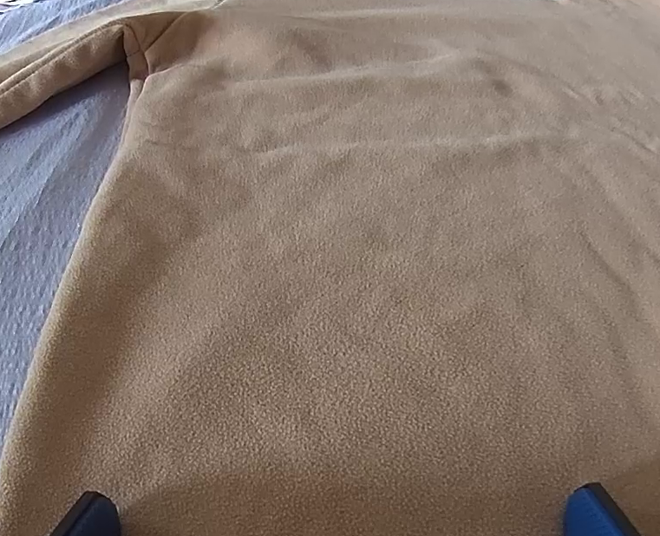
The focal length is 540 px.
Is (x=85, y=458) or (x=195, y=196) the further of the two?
(x=195, y=196)

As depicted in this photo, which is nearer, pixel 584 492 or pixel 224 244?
pixel 584 492

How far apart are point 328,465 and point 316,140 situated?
0.126m

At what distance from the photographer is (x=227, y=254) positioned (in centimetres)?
16.2

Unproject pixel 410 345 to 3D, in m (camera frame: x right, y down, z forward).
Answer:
(0.021, 0.020, 0.138)

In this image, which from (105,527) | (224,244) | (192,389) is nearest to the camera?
(105,527)

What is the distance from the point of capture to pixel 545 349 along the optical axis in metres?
0.136

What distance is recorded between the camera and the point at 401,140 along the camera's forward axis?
0.200 metres

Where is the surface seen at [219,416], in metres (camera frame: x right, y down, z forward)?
(-0.027, 0.036, 0.125)

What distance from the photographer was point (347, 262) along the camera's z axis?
15.9cm

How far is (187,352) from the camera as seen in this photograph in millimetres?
138

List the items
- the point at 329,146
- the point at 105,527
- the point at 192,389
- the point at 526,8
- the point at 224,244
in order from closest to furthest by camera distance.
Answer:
the point at 105,527 → the point at 192,389 → the point at 224,244 → the point at 329,146 → the point at 526,8

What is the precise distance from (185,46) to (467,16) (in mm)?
165

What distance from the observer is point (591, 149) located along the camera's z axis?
0.657 ft

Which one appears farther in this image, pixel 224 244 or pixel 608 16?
pixel 608 16

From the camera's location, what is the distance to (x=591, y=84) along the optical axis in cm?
24.1

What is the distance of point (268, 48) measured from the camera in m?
0.246

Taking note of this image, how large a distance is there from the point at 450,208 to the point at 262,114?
91mm

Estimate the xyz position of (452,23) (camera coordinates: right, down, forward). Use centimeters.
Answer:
(6.9, -14.4, 28.4)

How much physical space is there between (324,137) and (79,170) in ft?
0.332

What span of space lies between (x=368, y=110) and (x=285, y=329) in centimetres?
11.3

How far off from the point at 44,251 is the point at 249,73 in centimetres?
12.4

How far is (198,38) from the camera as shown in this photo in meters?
0.253
